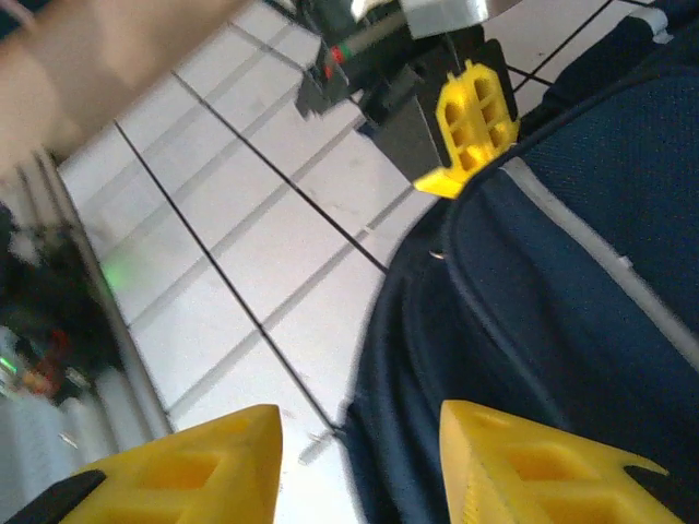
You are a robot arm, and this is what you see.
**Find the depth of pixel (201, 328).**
About 36.1 cm from the camera.

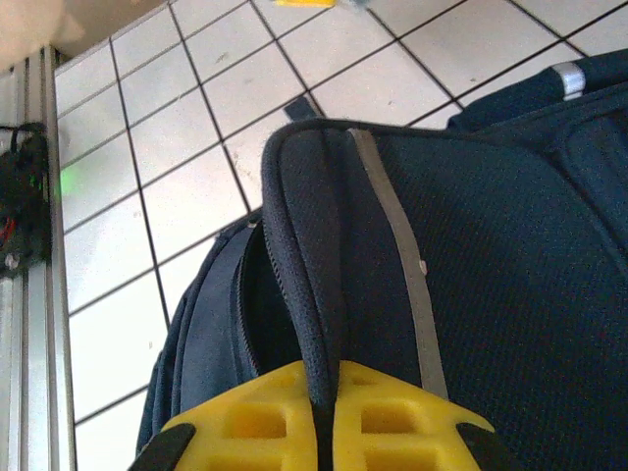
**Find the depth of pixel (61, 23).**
About 59.1 cm from the camera.

